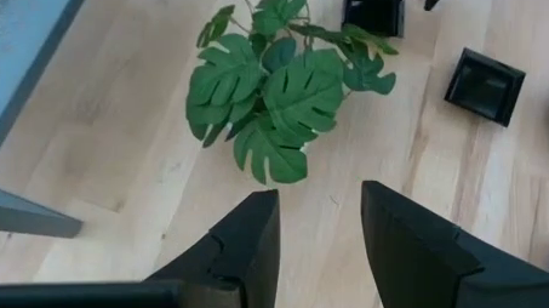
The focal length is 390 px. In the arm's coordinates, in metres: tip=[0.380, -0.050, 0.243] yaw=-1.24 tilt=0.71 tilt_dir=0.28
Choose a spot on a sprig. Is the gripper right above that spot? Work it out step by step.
Sprig: at (278, 86)
Where the gripper would land: (282, 247)
Error right in the picture ≈ -0.007 m
Error up in the picture ≈ 0.087 m
Picture right, in the arm's axes = (cos(yaw), sin(yaw)) = (cos(-1.24), sin(-1.24)) = (0.325, -0.946)
Picture up, in the arm's axes = (-sin(yaw), cos(yaw)) = (0.946, 0.325)
Move = error right * picture right + error up * picture up = -0.007 * (0.325, -0.946) + 0.087 * (0.946, 0.325) = (0.080, 0.035) m
Goal = tip + move = (0.380, -0.050) + (0.080, 0.035) = (0.460, -0.015) m
Distance to move = sqrt(0.080^2 + 0.035^2) = 0.087 m
Lined up (within 0.02 m)? 0.087 >= 0.02, so no
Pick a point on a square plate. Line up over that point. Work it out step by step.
Square plate: at (372, 7)
Where the gripper would land: (282, 247)
Error right in the picture ≈ 0.095 m
Error up in the picture ≈ 0.236 m
Picture right, in the arm's axes = (cos(yaw), sin(yaw)) = (cos(-1.24), sin(-1.24)) = (0.325, -0.946)
Picture up, in the arm's axes = (-sin(yaw), cos(yaw)) = (0.946, 0.325)
Move = error right * picture right + error up * picture up = 0.095 * (0.325, -0.946) + 0.236 * (0.946, 0.325) = (0.254, -0.013) m
Goal = tip + move = (0.380, -0.050) + (0.254, -0.013) = (0.634, -0.063) m
Distance to move = sqrt(0.254^2 + (-0.013)^2) = 0.254 m
Lined up to begin with (within 0.02 m)? 0.254 >= 0.02, so no
